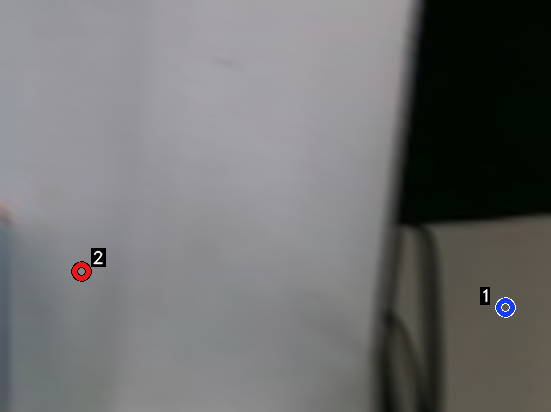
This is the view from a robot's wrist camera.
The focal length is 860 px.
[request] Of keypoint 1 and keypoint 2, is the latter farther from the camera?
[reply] no
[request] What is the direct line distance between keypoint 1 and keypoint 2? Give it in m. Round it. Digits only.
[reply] 0.95
